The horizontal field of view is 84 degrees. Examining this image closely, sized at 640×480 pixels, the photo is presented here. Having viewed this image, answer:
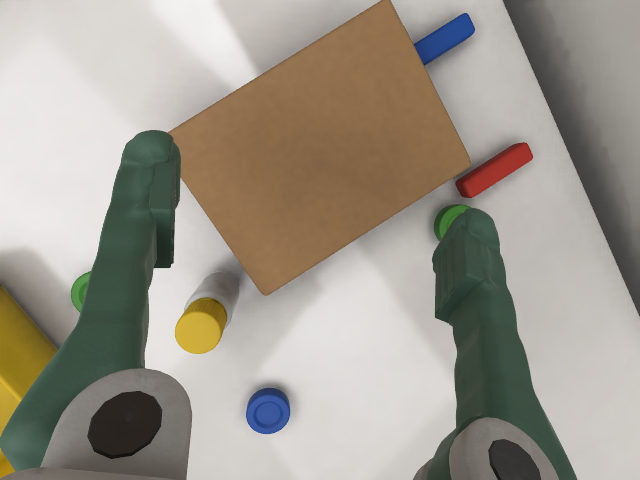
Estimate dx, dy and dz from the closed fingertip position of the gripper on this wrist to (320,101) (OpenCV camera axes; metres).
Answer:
(0.000, -0.058, 0.048)

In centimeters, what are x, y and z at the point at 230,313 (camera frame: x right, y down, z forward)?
(-4.9, 4.0, 19.4)

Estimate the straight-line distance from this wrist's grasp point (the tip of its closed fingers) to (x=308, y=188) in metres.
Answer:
0.056

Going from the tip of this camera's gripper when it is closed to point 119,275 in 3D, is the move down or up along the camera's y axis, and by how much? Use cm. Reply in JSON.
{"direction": "down", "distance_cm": 2.1}

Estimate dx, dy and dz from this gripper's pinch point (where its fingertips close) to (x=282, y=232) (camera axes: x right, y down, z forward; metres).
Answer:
(-0.020, 0.010, 0.056)

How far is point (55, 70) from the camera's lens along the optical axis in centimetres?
20.5

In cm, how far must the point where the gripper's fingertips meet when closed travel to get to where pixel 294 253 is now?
6.4

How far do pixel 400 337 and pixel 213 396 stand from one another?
14.0cm

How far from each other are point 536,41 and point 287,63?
7.55 inches

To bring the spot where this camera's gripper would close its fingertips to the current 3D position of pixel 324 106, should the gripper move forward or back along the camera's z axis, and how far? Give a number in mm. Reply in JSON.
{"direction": "forward", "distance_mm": 48}

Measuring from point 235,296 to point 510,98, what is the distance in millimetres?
226

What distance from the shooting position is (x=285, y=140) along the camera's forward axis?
18.4 centimetres

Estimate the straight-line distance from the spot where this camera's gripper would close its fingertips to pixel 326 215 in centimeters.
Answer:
5.8

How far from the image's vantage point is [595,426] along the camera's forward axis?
0.294 m

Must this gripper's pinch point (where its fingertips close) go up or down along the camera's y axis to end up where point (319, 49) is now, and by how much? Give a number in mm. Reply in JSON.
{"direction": "up", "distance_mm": 83}

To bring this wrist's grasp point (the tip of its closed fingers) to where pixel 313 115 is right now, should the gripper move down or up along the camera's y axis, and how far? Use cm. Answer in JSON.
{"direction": "up", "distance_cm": 5.1}

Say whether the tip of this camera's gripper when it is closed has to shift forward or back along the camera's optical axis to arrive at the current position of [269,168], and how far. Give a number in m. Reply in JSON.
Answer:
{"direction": "forward", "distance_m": 0.050}

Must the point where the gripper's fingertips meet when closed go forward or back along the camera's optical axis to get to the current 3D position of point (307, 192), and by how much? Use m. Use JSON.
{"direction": "forward", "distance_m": 0.054}

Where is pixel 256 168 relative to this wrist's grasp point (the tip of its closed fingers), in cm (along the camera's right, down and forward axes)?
(-3.3, -2.3, 4.9)

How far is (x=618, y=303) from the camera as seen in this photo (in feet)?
0.913
